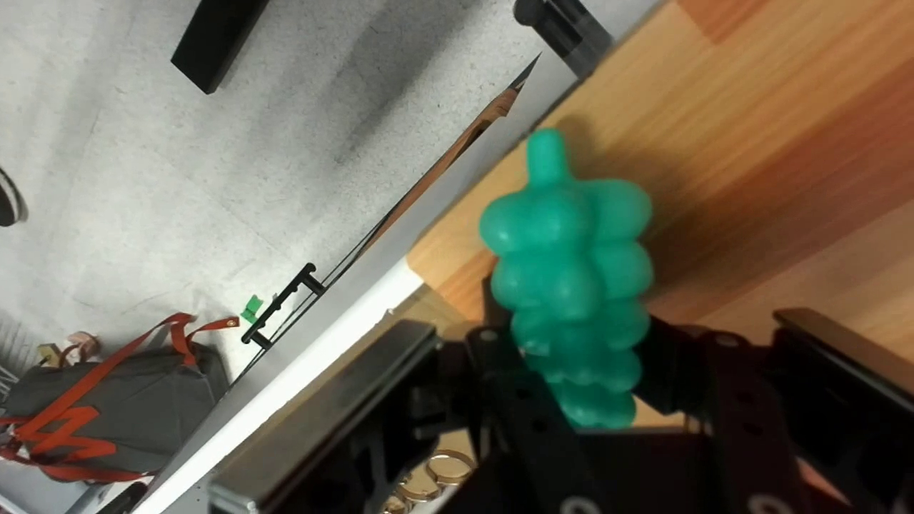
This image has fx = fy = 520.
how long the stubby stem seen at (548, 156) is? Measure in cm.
It's about 1.4 cm long.
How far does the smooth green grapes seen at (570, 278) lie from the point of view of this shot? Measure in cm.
About 12.5 cm.
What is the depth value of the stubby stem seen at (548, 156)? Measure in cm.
Roughly 13.4 cm from the viewpoint.
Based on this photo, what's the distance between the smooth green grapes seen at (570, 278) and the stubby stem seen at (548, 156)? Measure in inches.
~1.3 in
